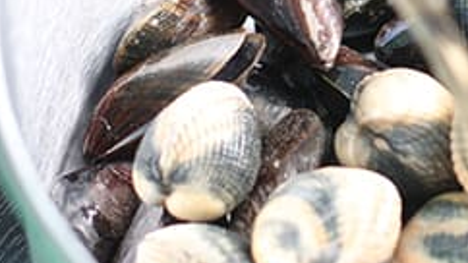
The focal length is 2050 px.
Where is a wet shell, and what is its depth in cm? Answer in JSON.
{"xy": [167, 86], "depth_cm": 44.3}
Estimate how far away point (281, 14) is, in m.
0.456
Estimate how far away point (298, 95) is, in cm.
46.6
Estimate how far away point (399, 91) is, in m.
0.426
